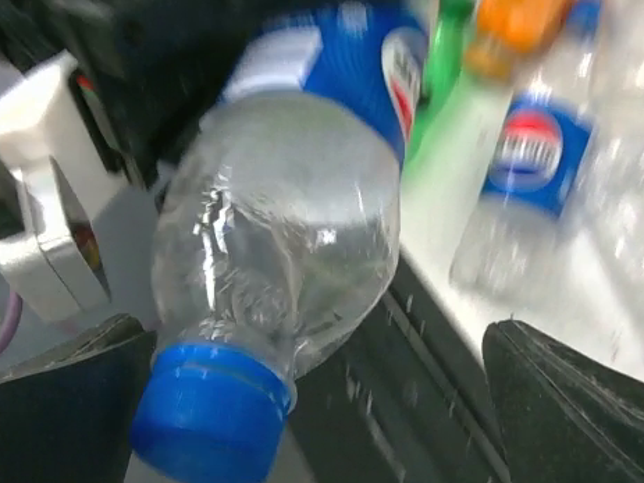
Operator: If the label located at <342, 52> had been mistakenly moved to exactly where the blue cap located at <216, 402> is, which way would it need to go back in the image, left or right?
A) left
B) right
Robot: B
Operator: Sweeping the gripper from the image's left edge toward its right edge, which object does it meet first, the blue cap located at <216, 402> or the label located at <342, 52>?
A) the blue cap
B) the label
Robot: A
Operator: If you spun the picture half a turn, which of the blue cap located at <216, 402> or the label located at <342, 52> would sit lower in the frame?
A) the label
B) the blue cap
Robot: A
